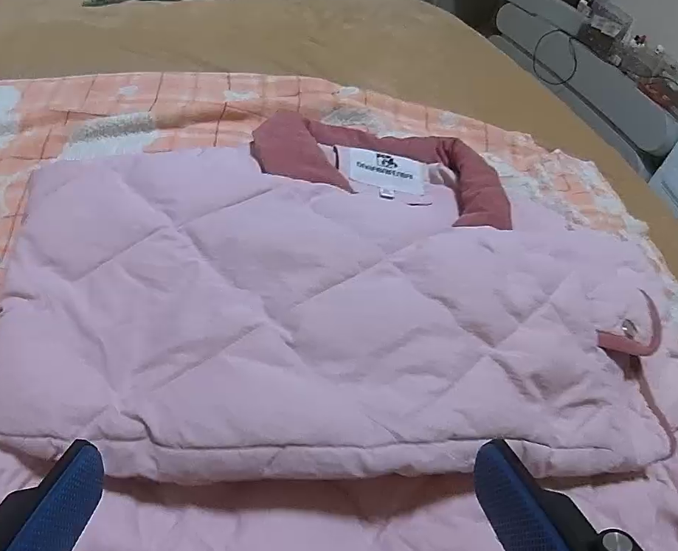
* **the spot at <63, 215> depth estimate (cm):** 20.9
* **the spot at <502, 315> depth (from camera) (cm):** 23.7
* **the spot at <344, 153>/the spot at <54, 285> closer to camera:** spot at <54, 285>
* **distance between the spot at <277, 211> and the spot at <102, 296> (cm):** 10.2
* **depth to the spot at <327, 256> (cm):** 22.9
